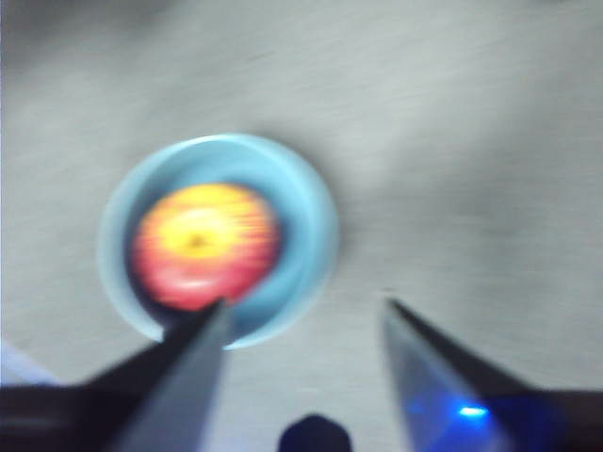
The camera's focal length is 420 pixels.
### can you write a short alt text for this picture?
a blurry wrist-camera view of a red and yellow fruit in a light blue bowl on a grey surface.

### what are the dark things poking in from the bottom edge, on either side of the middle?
they look like the blurry fingers of the robot's gripper.

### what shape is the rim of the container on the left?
it's round, pretty much a circle.

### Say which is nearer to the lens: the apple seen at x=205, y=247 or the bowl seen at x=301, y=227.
apple

